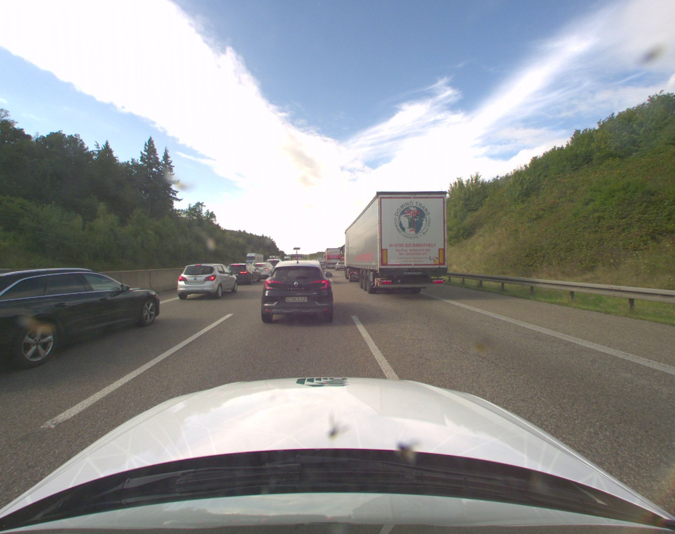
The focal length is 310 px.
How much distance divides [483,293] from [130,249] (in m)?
53.0

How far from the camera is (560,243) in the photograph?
17.3m

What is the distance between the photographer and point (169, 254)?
6038cm

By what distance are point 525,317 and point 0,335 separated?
1023 cm

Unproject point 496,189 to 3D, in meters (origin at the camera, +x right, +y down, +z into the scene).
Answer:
(22.40, -10.96, 45.80)

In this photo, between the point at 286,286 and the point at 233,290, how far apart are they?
8.71 meters

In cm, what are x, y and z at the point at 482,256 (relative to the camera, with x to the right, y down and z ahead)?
(1197, -89, 2688)

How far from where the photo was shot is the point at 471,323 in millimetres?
7631

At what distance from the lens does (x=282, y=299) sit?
7.13 metres

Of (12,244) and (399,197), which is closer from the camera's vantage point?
(399,197)

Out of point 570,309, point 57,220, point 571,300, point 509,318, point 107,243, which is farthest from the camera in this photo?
point 107,243

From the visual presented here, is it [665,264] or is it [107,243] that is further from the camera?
[107,243]

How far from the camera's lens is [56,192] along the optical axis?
6226 cm

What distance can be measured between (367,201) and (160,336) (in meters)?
7.92

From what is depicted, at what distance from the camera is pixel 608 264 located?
48.0 feet

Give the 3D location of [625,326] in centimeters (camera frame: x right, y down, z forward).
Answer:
(624, 128, 729)

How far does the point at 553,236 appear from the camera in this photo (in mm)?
18366

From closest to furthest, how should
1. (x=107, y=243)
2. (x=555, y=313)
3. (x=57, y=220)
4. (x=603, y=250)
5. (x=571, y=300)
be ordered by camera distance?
1. (x=555, y=313)
2. (x=571, y=300)
3. (x=603, y=250)
4. (x=57, y=220)
5. (x=107, y=243)

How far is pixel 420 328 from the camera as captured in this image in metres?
7.07

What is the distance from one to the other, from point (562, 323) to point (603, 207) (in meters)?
13.0

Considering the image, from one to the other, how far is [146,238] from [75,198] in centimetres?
2339

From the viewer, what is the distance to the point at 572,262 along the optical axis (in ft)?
53.1

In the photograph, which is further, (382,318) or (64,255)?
(64,255)
